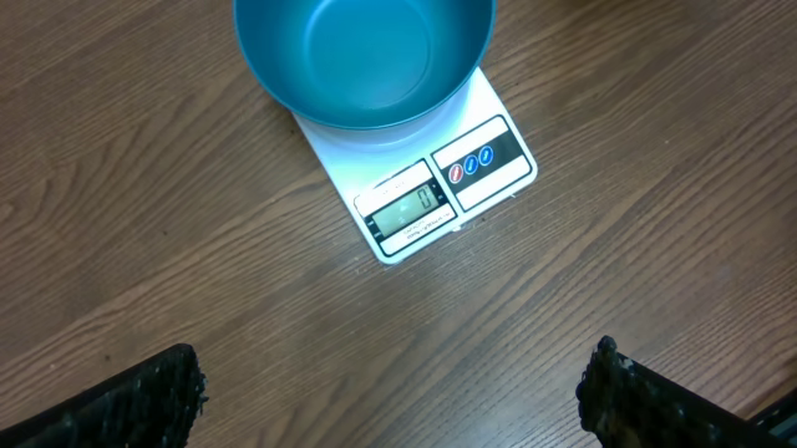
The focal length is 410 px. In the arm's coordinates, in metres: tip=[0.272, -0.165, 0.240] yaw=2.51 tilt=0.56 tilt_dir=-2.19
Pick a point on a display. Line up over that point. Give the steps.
Display: pixel (419, 203)
Where the gripper would land: (400, 295)
Gap right in the image ≈ 0.014 m
Gap up in the image ≈ 0.075 m
Image right, in the arm's axes = (cos(yaw), sin(yaw)) = (cos(2.51), sin(2.51)) = (-0.807, 0.590)
Image up, in the arm's axes = (-sin(yaw), cos(yaw)) = (-0.590, -0.807)
Move = gap right · image right + gap up · image up = 0.014 · (-0.807, 0.590) + 0.075 · (-0.590, -0.807) = (-0.056, -0.052) m
Target = tip + move = (0.272, -0.165) + (-0.056, -0.052) = (0.216, -0.217) m
Distance to move = √((-0.056)² + (-0.052)²) = 0.076 m
Lined up to begin with (within 0.02 m)? 0.076 ≥ 0.02, so no
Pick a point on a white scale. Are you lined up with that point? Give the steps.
White scale: pixel (421, 173)
Where the gripper would land: (400, 295)
Gap right in the image ≈ 0.016 m
Gap up in the image ≈ 0.100 m
Image right, in the arm's axes = (cos(yaw), sin(yaw)) = (cos(2.51), sin(2.51)) = (-0.807, 0.590)
Image up, in the arm's axes = (-sin(yaw), cos(yaw)) = (-0.590, -0.807)
Move = gap right · image right + gap up · image up = 0.016 · (-0.807, 0.590) + 0.100 · (-0.590, -0.807) = (-0.072, -0.071) m
Target = tip + move = (0.272, -0.165) + (-0.072, -0.071) = (0.200, -0.236) m
Distance to move = √((-0.072)² + (-0.071)²) = 0.101 m
Lined up (within 0.02 m)? 0.101 ≥ 0.02, so no
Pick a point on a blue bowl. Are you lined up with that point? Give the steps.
Blue bowl: pixel (361, 61)
Where the gripper would land: (400, 295)
Gap right in the image ≈ -0.032 m
Gap up in the image ≈ 0.186 m
Image right, in the arm's axes = (cos(yaw), sin(yaw)) = (cos(2.51), sin(2.51)) = (-0.807, 0.590)
Image up, in the arm's axes = (-sin(yaw), cos(yaw)) = (-0.590, -0.807)
Move = gap right · image right + gap up · image up = -0.032 · (-0.807, 0.590) + 0.186 · (-0.590, -0.807) = (-0.084, -0.169) m
Target = tip + move = (0.272, -0.165) + (-0.084, -0.169) = (0.188, -0.334) m
Distance to move = √((-0.084)² + (-0.169)²) = 0.189 m
Lined up (within 0.02 m)? 0.189 ≥ 0.02, so no
